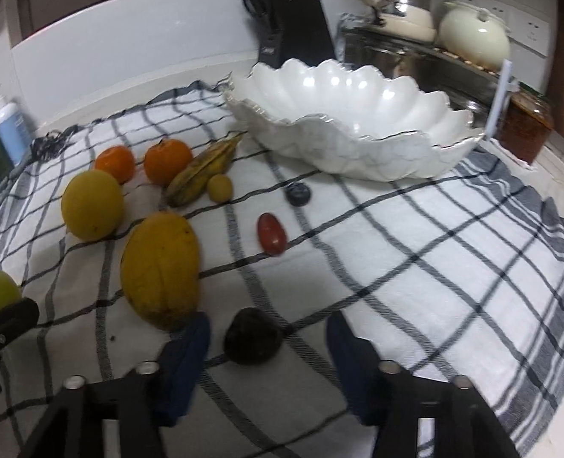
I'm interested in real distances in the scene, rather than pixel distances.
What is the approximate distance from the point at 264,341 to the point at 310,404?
0.041 m

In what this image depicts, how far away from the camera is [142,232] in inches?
5.53

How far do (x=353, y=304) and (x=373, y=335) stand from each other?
0.88 inches

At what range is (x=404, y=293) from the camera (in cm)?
15.1

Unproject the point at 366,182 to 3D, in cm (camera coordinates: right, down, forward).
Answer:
(7.8, -4.3, 23.2)

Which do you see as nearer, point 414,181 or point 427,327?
point 427,327

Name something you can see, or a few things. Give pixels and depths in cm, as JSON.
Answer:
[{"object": "dark fruit", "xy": [252, 341], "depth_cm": 11.4}]

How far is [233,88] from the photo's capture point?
256mm

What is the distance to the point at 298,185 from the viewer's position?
204 millimetres

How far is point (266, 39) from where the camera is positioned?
43.1 centimetres

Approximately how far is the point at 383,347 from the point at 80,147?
46.5 centimetres

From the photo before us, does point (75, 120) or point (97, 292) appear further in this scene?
point (75, 120)

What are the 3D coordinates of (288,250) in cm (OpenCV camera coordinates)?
(0.4, 1.4, 17.5)

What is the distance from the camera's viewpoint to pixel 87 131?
0.341 metres

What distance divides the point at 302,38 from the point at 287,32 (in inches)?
1.46

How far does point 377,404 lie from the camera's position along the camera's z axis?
0.061m

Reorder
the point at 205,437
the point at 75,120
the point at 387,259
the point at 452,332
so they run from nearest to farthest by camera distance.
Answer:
1. the point at 205,437
2. the point at 452,332
3. the point at 387,259
4. the point at 75,120

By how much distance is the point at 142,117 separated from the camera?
1.184ft
